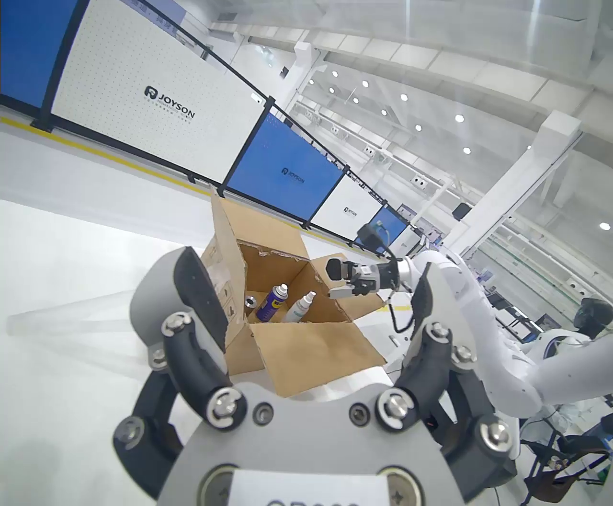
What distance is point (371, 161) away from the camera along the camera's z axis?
31.357 feet

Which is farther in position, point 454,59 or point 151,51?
point 454,59

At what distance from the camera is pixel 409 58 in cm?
799.0

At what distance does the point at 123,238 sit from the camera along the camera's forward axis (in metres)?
0.531

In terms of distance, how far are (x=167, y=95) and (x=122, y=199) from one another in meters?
1.004

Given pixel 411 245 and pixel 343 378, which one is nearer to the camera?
pixel 343 378

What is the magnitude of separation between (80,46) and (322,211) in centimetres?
310.1

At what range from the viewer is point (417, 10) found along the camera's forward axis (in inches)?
274.64

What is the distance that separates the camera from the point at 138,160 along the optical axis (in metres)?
2.096

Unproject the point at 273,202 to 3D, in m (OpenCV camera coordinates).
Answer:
(-0.546, -0.712, 3.193)

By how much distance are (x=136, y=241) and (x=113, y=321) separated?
0.242 meters

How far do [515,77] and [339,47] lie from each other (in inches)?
258.22

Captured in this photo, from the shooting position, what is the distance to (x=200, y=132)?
2168 millimetres

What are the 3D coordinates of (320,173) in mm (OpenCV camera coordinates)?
(111, -1147, 3269)

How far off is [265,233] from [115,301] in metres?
0.354

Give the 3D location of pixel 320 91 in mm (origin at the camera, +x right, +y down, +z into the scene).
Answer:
(333, -7386, 10240)

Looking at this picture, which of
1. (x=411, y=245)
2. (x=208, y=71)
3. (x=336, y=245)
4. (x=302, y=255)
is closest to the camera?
(x=302, y=255)

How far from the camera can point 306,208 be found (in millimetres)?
3582

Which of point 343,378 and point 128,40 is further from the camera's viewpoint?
point 128,40

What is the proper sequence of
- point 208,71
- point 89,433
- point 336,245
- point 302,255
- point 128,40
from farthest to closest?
point 336,245
point 208,71
point 128,40
point 302,255
point 89,433

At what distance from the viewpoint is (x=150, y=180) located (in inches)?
78.29

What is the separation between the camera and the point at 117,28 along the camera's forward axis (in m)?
1.456

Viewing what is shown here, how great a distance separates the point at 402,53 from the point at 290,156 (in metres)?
8.916
